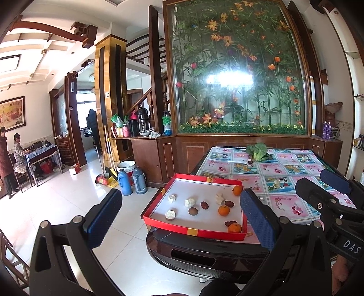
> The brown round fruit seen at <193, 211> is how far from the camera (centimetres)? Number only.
35.7
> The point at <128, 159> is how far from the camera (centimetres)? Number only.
227.6
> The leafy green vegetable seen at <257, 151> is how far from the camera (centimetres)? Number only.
69.1
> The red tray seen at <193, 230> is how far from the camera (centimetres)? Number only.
28.5
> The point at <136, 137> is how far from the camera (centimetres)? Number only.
176.5
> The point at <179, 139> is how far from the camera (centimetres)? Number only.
177.6
